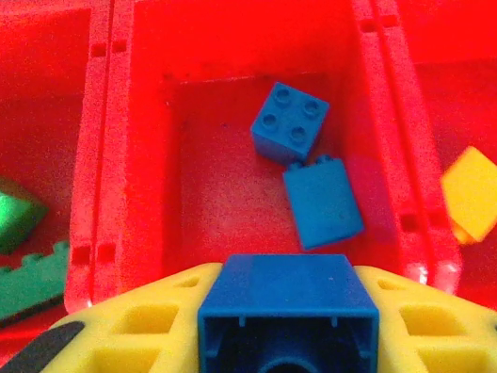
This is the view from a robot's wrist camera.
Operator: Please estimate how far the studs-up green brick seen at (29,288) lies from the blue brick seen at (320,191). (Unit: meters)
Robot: 0.146
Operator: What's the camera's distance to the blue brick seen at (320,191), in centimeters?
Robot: 18.6
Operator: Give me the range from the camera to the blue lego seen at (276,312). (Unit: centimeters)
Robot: 6.3
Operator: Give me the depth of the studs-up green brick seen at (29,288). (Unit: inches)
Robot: 6.8
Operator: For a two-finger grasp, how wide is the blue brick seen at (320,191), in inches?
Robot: 1.2
